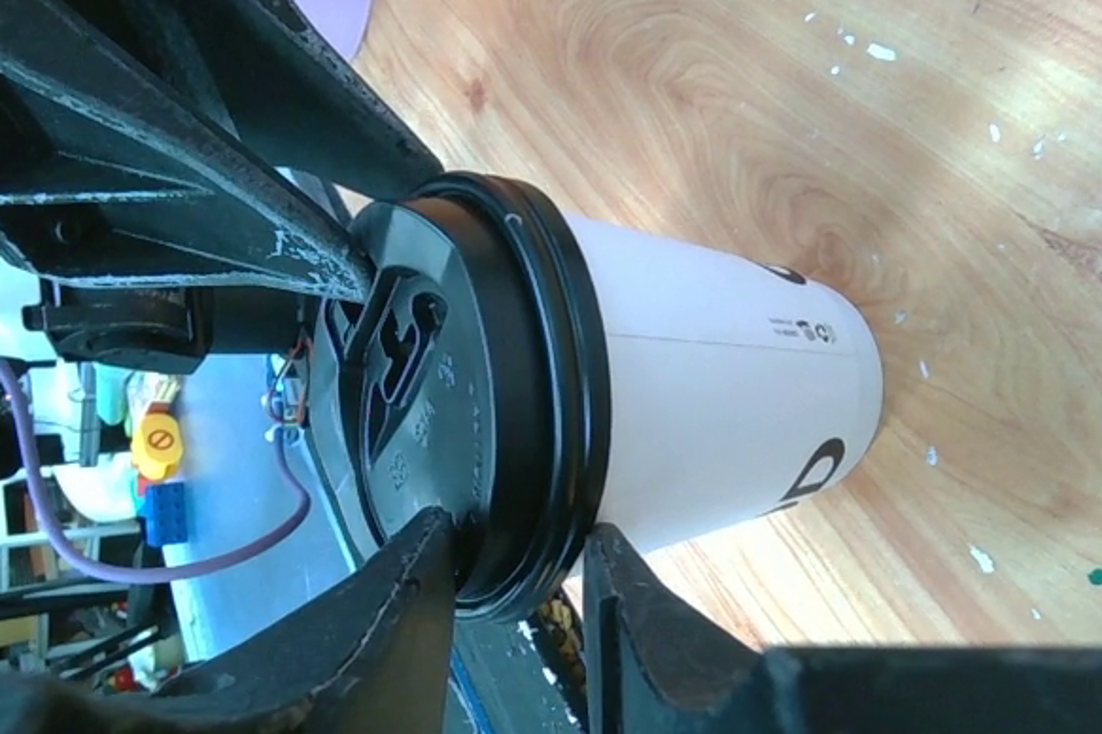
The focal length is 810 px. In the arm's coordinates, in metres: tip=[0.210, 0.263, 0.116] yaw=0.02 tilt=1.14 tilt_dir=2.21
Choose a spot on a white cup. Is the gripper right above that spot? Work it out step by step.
White cup: pixel (747, 371)
Where the gripper would land: (735, 503)
Offset right in the image ≈ 0.014 m
Offset up in the image ≈ 0.029 m
Image right, in the arm's axes = (cos(yaw), sin(yaw)) = (cos(0.02), sin(0.02)) = (1.000, 0.020)
Image up, in the arm's axes = (-sin(yaw), cos(yaw)) = (-0.020, 1.000)
Move = offset right × image right + offset up × image up = 0.014 × (1.000, 0.020) + 0.029 × (-0.020, 1.000) = (0.013, 0.029) m
Target = tip + move = (0.210, 0.263) + (0.013, 0.029) = (0.223, 0.292) m
Distance to move = √(0.013² + 0.029²) = 0.032 m
Lined up (within 0.02 m)? 0.032 ≥ 0.02, so no
